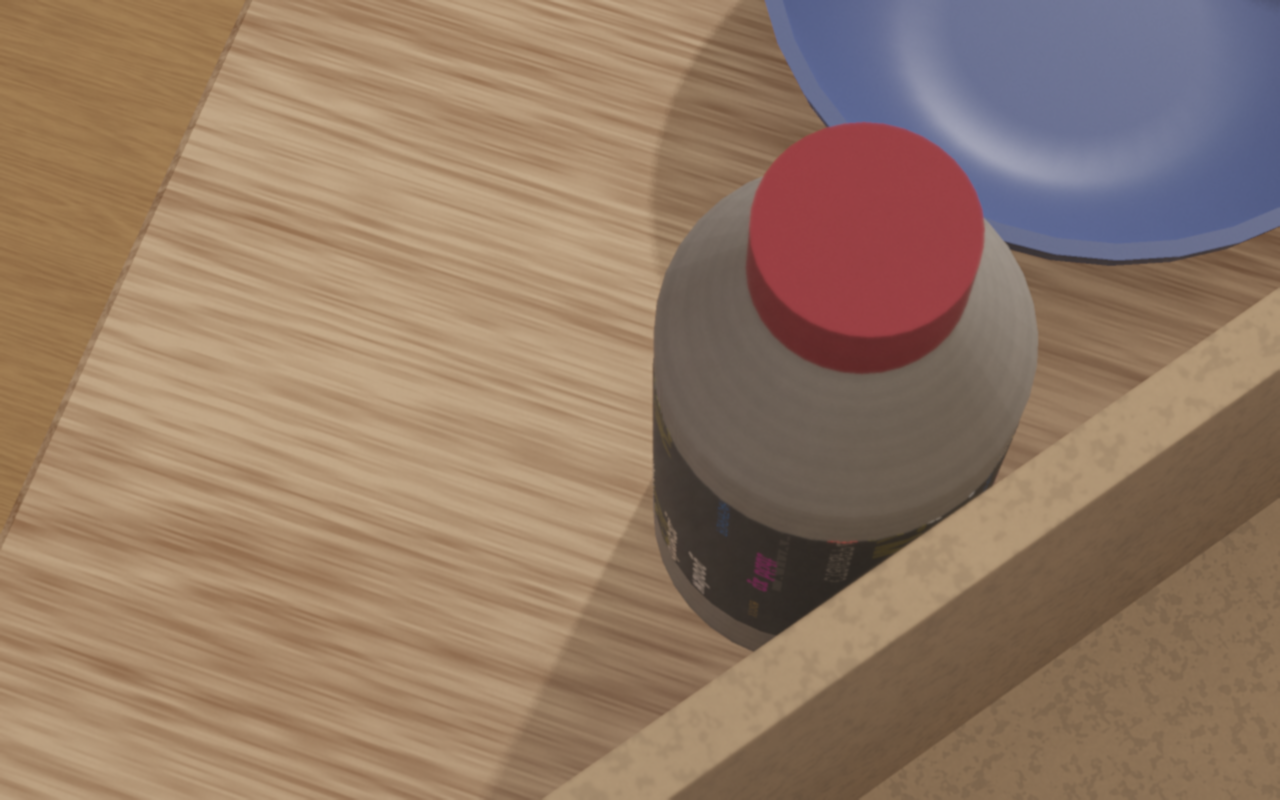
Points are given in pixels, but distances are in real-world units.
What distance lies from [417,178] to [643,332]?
51 mm

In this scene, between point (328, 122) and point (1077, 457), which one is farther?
point (328, 122)

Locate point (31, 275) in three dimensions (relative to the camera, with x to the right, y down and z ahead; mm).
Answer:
(-325, -66, 1292)

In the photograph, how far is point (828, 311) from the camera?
0.304m

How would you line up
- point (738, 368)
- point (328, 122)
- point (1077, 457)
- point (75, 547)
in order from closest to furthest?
point (1077, 457), point (738, 368), point (75, 547), point (328, 122)

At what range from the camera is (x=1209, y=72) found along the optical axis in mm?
444

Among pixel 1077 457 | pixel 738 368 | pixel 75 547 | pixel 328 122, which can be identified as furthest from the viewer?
pixel 328 122

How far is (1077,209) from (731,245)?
0.120 metres

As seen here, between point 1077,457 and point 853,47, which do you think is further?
point 853,47

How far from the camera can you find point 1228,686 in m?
0.405

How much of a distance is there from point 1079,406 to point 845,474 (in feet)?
0.359

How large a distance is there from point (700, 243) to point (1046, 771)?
0.118 metres

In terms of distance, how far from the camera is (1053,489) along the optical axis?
294mm

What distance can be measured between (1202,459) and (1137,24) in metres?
0.148

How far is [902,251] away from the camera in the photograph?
30.7 centimetres

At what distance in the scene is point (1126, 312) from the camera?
16.99 inches

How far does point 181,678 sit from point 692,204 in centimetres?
12.4

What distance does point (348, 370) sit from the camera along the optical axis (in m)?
0.428

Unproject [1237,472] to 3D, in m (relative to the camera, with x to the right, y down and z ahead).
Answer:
(0.088, 0.011, 0.355)

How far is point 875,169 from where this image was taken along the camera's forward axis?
0.311m

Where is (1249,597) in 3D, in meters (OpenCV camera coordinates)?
(0.103, 0.033, 0.410)

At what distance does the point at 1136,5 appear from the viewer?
0.449m
